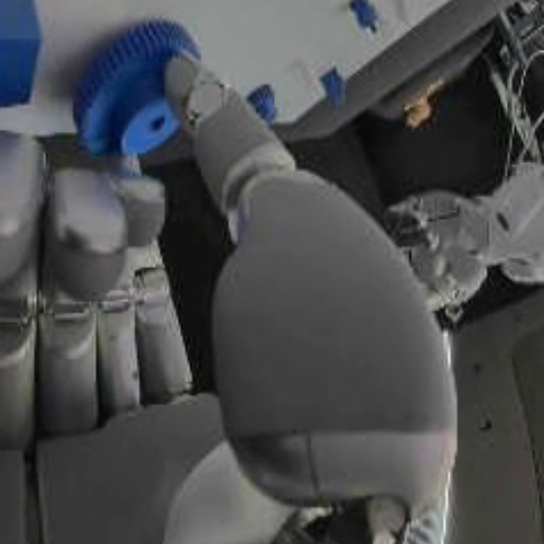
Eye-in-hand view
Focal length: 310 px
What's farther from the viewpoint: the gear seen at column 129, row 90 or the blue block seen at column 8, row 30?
The farther one is the gear.
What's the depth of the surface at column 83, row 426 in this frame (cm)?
The depth is 8.2 cm.
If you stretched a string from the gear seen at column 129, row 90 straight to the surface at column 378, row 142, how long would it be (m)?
Roughly 2.895 m.
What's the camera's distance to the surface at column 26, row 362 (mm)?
Looks like 66 mm.
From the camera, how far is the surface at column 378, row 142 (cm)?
Approximately 267.3 cm.
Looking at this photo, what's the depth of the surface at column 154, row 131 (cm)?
Its depth is about 13.1 cm.
